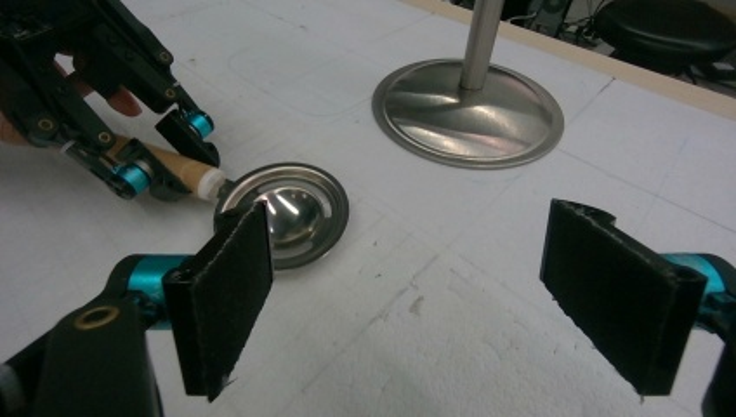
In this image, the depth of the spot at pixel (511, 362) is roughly 16.5 cm.
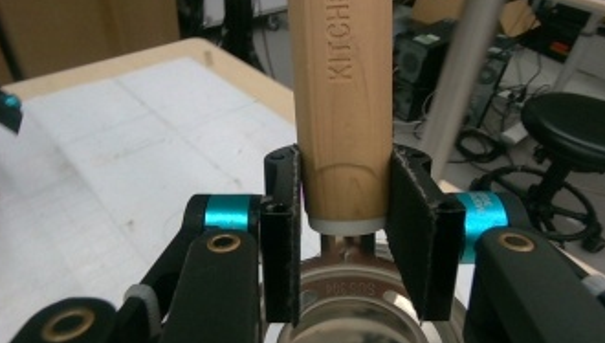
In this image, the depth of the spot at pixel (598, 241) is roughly 119.3 cm.
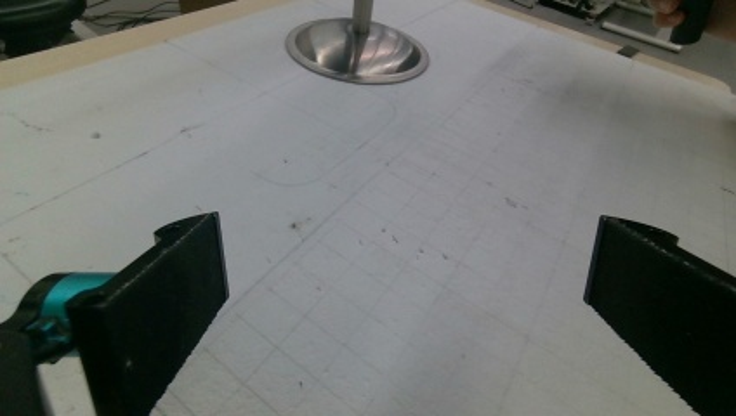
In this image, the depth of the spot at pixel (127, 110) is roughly 27.4 cm.
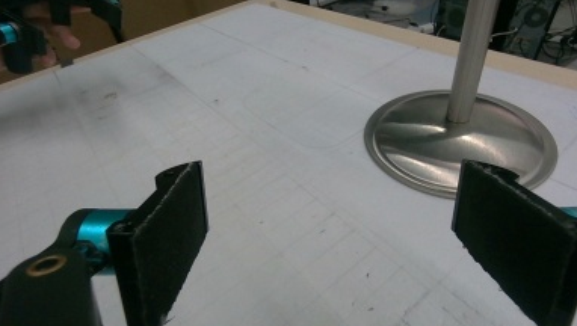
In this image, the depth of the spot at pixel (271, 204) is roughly 24.7 cm.
